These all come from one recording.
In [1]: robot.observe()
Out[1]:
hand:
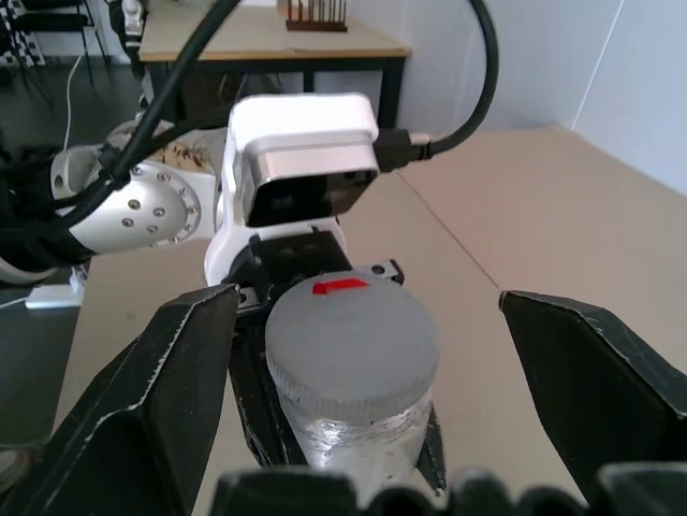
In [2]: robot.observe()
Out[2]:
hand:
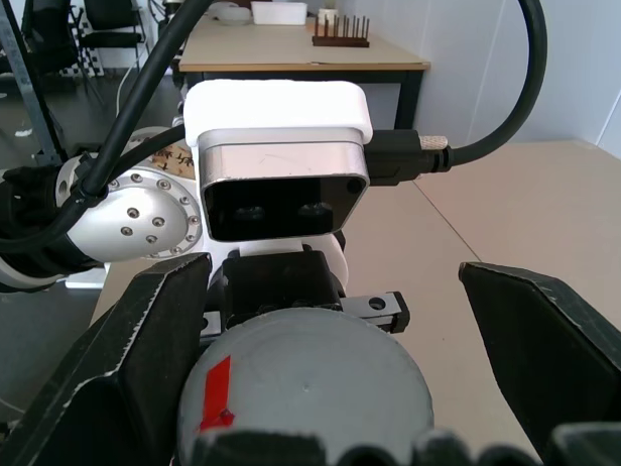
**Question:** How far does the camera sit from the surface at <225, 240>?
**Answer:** That's 12 cm.

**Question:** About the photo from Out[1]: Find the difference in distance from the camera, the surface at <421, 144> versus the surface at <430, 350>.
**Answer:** The surface at <421, 144> is 6 cm farther back.

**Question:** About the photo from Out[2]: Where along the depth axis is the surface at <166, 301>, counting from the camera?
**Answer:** 7 cm.

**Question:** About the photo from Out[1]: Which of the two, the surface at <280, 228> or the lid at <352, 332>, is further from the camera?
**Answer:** It would be the surface at <280, 228>.

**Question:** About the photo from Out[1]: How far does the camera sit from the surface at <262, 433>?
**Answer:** Around 13 cm.

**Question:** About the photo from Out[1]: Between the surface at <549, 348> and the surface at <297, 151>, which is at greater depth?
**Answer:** Farther: the surface at <297, 151>

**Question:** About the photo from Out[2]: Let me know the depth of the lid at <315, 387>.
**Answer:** It's about 8 cm away.

